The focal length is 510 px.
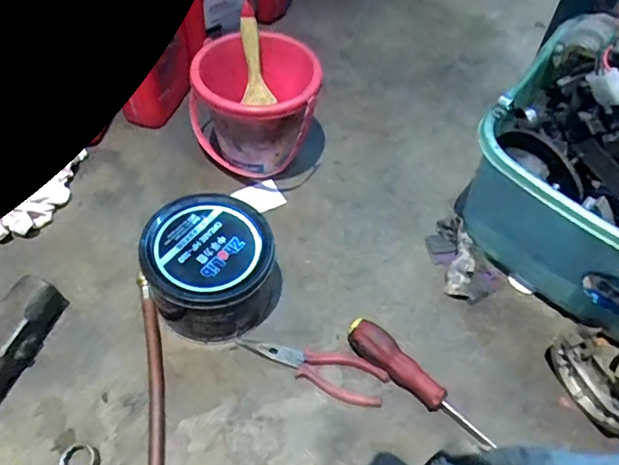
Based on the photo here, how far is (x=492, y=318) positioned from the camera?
0.565m

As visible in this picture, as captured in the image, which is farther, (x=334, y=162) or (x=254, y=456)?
(x=334, y=162)

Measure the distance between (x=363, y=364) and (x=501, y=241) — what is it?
20.8 centimetres

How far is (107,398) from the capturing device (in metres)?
0.486

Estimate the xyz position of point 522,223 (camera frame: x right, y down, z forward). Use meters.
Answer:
(0.217, -0.010, 0.515)

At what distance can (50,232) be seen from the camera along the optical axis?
59.9cm

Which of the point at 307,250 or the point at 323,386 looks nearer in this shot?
the point at 323,386

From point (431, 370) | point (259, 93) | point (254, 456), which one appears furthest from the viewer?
point (259, 93)

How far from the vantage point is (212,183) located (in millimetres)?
702

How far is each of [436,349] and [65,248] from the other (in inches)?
17.12

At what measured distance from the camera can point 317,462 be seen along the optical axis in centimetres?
46.5

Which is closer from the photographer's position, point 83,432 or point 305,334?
point 83,432

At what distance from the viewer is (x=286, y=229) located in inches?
24.47

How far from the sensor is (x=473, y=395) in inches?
20.04

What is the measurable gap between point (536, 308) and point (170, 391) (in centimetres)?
41.1

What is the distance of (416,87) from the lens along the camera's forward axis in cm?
91.3

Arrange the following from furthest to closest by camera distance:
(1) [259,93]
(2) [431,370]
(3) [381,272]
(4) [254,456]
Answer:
(1) [259,93] > (3) [381,272] > (2) [431,370] > (4) [254,456]

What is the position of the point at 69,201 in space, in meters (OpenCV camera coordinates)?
(-0.298, -0.039, 0.627)

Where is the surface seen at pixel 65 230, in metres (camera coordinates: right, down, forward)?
(-0.291, -0.002, 0.603)

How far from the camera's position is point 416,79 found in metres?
0.912

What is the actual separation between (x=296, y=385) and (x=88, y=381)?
20.4 centimetres

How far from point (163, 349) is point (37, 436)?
0.133 m

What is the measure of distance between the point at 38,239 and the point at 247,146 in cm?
27.1
